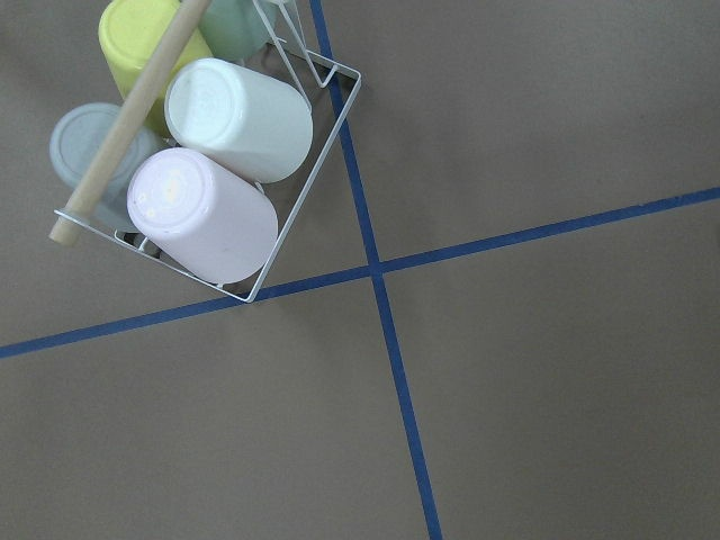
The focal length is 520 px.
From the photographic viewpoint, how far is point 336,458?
0.426m

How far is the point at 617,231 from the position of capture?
44.3 cm

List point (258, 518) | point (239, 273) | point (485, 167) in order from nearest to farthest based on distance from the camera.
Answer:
point (239, 273)
point (258, 518)
point (485, 167)

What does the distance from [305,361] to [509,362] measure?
6.63 inches

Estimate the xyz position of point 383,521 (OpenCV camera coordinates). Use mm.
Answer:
(18, 198, 417)

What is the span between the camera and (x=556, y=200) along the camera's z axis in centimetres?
44.9

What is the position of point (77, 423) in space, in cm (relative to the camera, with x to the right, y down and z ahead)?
(-23.9, 12.7, 44.0)

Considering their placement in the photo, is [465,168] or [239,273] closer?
[239,273]

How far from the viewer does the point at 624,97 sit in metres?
0.460

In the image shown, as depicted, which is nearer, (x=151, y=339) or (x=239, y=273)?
(x=239, y=273)

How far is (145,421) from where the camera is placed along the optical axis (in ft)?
1.435

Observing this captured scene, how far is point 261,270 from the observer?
44.5 centimetres

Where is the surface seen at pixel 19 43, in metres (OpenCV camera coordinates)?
(-0.326, -0.220, 0.496)

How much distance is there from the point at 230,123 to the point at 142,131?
5.8cm

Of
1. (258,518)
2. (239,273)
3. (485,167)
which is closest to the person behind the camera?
(239,273)

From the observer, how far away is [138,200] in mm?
297

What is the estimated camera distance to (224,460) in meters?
0.430

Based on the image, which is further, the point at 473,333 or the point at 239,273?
the point at 473,333

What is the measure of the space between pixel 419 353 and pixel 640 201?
22.9 cm

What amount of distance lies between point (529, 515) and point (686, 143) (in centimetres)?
34.1

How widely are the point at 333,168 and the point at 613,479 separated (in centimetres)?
34.4

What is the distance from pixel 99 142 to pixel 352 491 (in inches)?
12.35

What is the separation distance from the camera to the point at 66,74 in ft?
1.604
